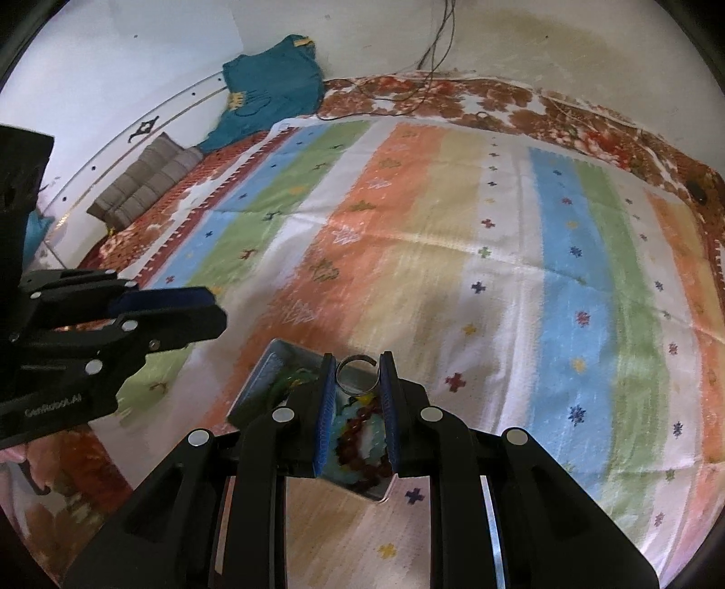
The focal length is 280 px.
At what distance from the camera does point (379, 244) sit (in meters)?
0.370

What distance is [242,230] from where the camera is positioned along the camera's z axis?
0.439m

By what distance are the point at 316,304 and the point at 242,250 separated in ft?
0.584

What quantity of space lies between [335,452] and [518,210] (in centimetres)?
40.6

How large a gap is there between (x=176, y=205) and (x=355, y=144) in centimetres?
47.0

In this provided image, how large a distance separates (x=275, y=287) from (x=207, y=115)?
0.991 meters

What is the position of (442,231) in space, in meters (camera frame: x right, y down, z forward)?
(0.110, -0.089, 0.363)

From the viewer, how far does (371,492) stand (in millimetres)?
199

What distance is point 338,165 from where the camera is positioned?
19.99 inches

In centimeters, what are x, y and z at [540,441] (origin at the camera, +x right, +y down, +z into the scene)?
(16.7, 13.6, 19.5)

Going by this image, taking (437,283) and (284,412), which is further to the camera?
(437,283)

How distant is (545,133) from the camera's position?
516 millimetres

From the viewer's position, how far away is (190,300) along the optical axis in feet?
0.380

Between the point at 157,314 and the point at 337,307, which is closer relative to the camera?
the point at 157,314

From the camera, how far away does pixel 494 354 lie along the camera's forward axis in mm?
256

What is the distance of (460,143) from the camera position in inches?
19.99

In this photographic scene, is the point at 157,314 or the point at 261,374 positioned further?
the point at 261,374

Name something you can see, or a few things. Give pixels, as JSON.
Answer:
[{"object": "thin open silver ring", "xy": [356, 375]}]
